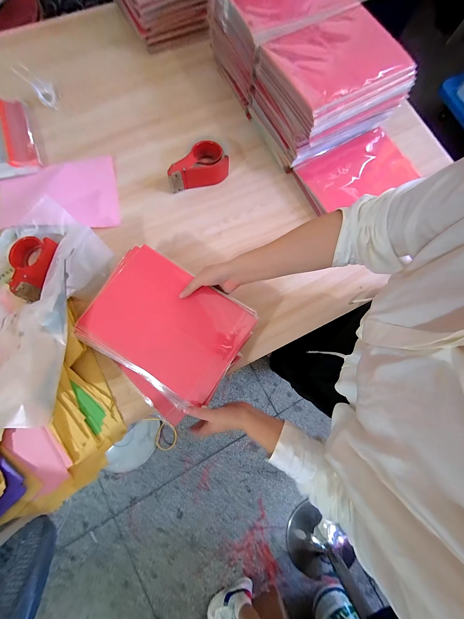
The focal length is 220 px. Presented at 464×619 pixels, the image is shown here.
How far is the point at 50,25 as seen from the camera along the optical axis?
26.90 inches

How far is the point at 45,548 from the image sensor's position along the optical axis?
15.80 inches

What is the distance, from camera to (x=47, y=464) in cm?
43.1

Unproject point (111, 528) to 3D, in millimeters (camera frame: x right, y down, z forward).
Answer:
(-600, 1093, 1088)

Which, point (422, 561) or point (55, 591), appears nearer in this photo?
point (422, 561)

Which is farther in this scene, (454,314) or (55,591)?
(55,591)

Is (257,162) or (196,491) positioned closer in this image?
(257,162)

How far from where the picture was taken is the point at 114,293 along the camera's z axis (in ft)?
1.479

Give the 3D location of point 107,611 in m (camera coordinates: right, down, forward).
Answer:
(-0.580, 1.412, 1.019)

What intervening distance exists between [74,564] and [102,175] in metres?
1.688

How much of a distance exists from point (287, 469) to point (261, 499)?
108.8cm

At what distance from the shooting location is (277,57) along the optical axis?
0.489m

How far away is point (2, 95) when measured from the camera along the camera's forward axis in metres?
0.615

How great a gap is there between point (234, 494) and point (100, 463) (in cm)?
98.6

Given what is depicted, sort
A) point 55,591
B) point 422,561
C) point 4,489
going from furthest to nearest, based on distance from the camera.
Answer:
point 55,591, point 4,489, point 422,561

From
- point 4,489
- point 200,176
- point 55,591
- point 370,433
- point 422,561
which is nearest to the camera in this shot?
point 422,561

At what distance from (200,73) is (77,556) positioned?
2070 millimetres

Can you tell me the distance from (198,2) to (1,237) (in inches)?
34.98

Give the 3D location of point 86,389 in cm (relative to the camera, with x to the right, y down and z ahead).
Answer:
(-31.7, 17.4, 47.5)

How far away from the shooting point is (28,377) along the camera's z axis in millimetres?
383

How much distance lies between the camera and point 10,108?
2.004ft

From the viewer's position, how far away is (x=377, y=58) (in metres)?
0.577

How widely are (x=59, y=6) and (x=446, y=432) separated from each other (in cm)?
271.1
